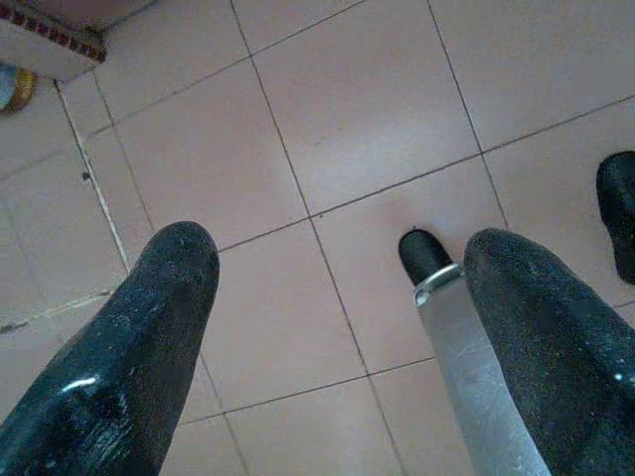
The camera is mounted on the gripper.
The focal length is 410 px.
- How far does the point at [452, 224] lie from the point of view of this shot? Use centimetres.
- 63.3 centimetres
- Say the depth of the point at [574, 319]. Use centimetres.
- 6.5 centimetres
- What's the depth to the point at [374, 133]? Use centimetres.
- 63.8 centimetres
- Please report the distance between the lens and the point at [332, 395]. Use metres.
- 0.709 metres
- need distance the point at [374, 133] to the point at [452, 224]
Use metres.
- 0.189 metres
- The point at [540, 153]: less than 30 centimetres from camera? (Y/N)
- N
